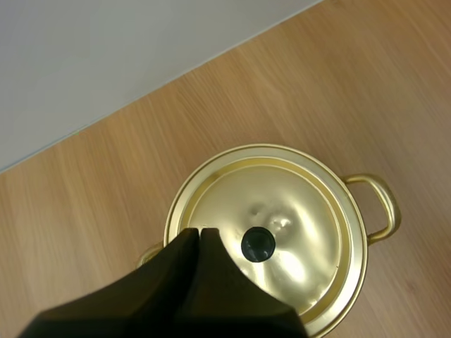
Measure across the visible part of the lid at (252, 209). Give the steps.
Actual span ≈ 16.3 cm
Edges: (194, 173), (362, 278)
Span in pixels = √((362 - 194)² + (278 - 173)²) = 198 px
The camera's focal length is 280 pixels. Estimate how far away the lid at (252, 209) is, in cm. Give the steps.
Depth = focal length × actual span / span in pixels = 280 × 16.3 / 198 = 23.1 cm
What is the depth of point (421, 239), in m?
0.268
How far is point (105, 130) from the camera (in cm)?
35.6
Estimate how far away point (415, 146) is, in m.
0.284
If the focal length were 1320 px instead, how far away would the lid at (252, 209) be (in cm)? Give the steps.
Depth = focal length × actual span / span in pixels = 1320 × 16.3 / 198 = 108.7 cm
